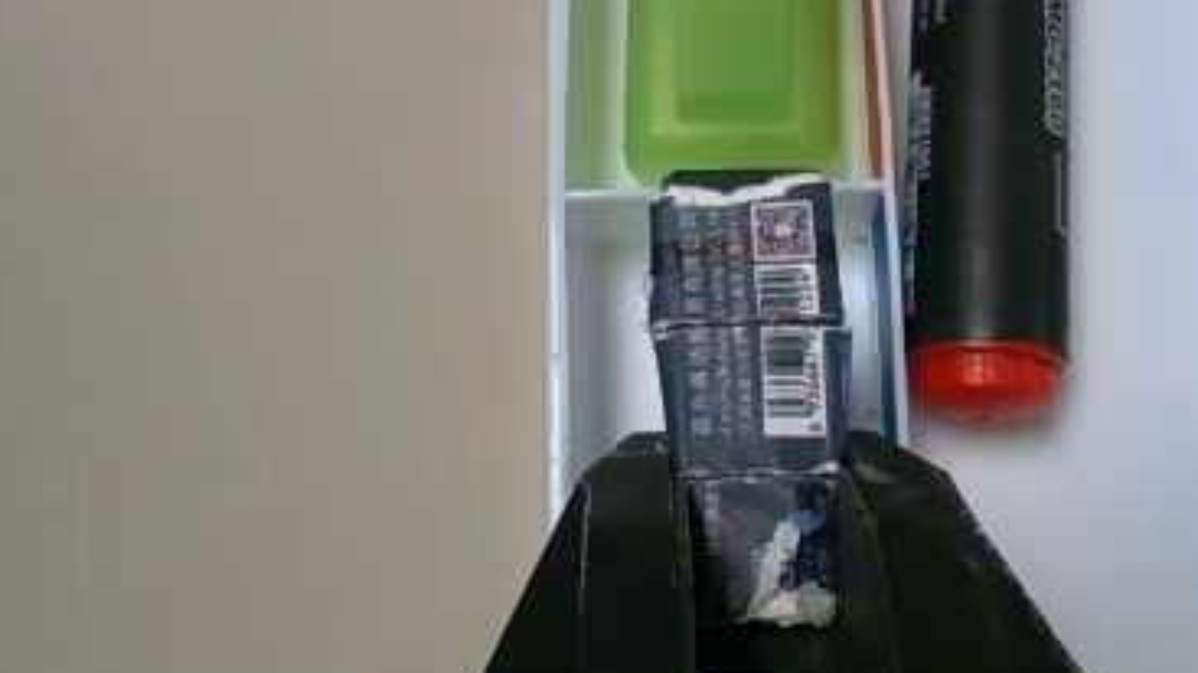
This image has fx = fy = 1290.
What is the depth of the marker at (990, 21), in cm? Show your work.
Physical size ≈ 1.8 cm
Opposite edges: (912, 21), (1069, 21)
Size in the image = 1069 − 912 = 157 px
Distance = focal length × physical size ÷ size in the image = 1290 × 1.8 ÷ 157 = 14.8 cm
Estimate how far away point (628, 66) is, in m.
0.154
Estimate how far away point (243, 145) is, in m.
0.163
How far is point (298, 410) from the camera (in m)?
0.155
